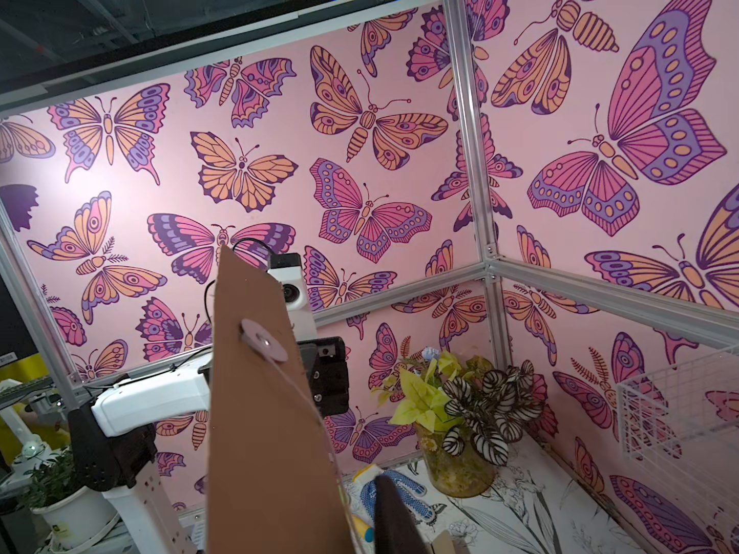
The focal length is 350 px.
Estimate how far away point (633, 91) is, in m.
0.419
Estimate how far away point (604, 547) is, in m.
0.571
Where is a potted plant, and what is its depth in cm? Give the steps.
Pixel: (75, 510)
Edges: (39, 465), (92, 537)
Span in the image = √((92 − 39)² + (537 − 465)²) = 89 px
Physical span ≈ 21.7 cm
Distance from the camera = focal length × physical span / span in the image = 350 × 21.7 / 89 = 85.3 cm
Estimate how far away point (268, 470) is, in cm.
8.2
